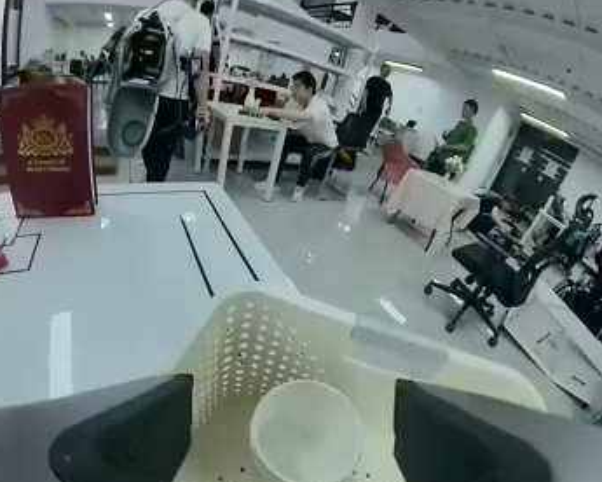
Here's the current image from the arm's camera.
Which is farther away in this picture, the surface at (328, 252) or the surface at (407, 320)? Return JSON. Answer: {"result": "surface at (328, 252)"}
Which is farther away in this picture, the surface at (161, 215) or the surface at (430, 189)? Return JSON. Answer: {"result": "surface at (430, 189)"}
Which is farther away in this picture, the surface at (334, 212) or the surface at (239, 299)? Return JSON. Answer: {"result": "surface at (334, 212)"}
What is the depth value of the surface at (389, 149) (m)? Return JSON. Answer: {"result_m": 3.14}
